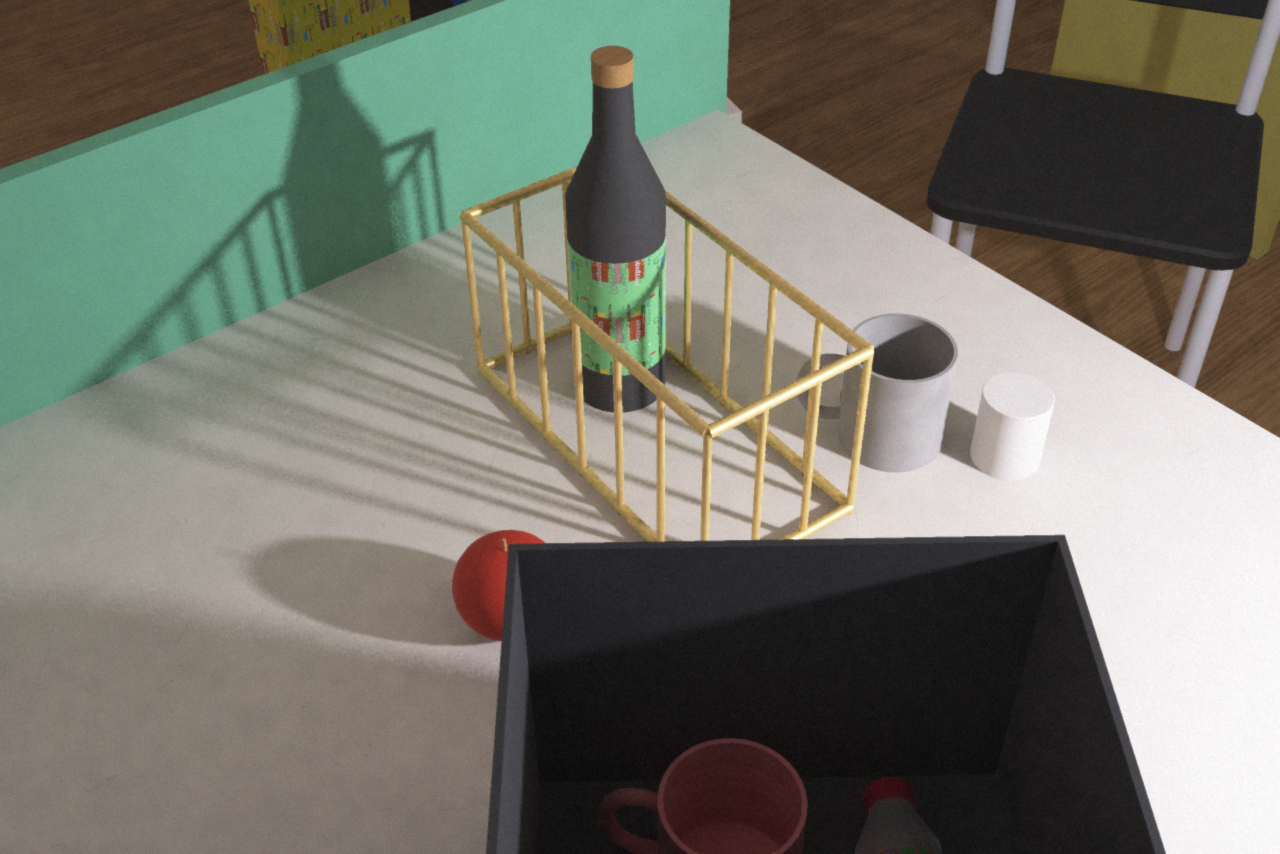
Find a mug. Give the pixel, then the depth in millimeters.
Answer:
(718,803), 878 millimeters

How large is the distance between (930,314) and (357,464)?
1.691ft

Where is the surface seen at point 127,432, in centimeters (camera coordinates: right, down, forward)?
(-41.6, 0.4, 117.3)

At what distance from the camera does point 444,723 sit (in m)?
0.958

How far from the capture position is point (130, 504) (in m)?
1.112

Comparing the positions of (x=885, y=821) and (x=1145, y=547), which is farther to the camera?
(x=1145, y=547)

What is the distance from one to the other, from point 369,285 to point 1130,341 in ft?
5.331

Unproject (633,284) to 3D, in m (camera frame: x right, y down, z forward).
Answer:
(-0.005, -0.109, 1.099)

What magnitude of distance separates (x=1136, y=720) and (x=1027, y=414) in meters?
0.243

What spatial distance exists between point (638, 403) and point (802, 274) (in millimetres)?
238

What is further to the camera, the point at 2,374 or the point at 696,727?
the point at 2,374

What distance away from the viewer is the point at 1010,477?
112.0 cm

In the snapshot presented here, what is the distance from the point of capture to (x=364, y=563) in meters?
1.064

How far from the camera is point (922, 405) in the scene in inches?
42.72

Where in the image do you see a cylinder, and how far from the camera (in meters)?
(1011,425), 1.085 meters

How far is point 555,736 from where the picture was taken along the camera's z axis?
887mm

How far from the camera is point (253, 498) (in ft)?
3.659

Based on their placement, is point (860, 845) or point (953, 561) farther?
point (860, 845)

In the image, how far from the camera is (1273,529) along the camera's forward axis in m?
1.081
